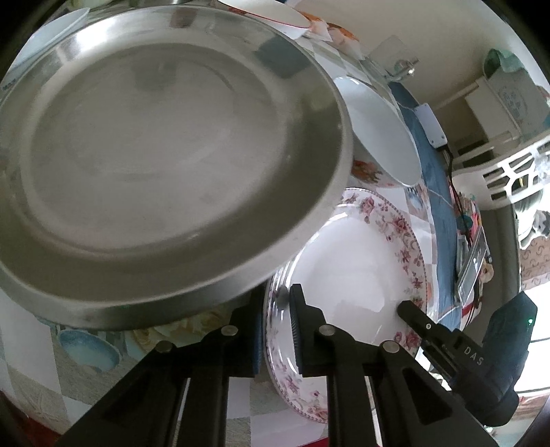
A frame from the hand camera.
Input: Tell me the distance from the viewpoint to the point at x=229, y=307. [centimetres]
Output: Seen from the camera, the point at x=229, y=307 lies at a depth of 11.6 cm.
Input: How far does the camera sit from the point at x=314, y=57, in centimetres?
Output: Looking through the camera, the point at x=314, y=57 is about 22.7 cm away.
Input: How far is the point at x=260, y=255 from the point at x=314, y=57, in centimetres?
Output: Going straight from the point at x=260, y=255 to the point at x=314, y=57 covers 32.5 cm.
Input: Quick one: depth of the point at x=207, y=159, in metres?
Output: Along the camera's viewing axis, the point at x=207, y=159 is 0.103 m out.
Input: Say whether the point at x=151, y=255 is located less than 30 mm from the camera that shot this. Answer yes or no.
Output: No
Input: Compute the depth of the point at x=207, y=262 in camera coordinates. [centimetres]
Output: From where the picture was taken, the point at x=207, y=262 is about 6.8 cm away.
